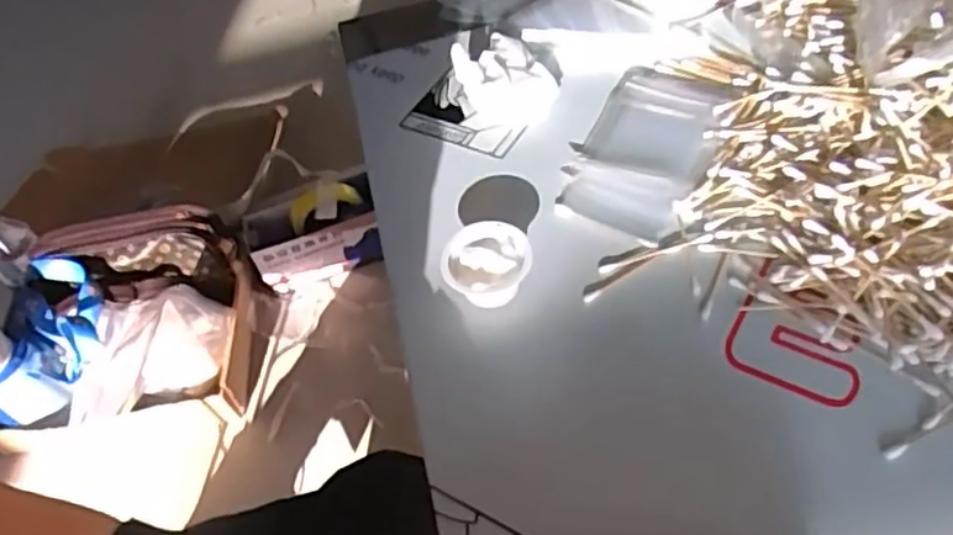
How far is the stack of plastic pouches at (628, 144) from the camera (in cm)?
51.7
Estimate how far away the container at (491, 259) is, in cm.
46.2
